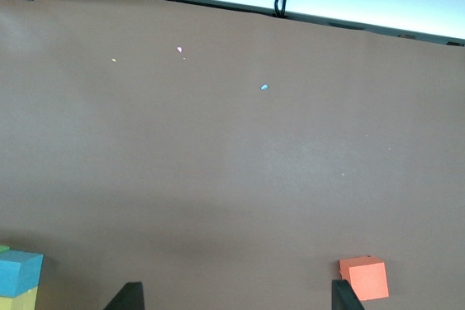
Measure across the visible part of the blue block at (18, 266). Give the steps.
Physical size ≈ 7.5 cm
Opposite edges: (18, 251), (18, 294)
Size in the image = 294 − 251 = 43 px
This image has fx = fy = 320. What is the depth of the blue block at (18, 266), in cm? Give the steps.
Distance = focal length × physical size / size in the image = 320 × 7.5 / 43 = 55.8 cm
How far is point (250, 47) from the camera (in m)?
0.60
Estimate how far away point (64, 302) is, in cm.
58.2
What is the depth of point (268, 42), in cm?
60.3
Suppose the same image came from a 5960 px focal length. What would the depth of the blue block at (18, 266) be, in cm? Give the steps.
Distance = focal length × physical size / size in the image = 5960 × 7.5 / 43 = 1039.5 cm
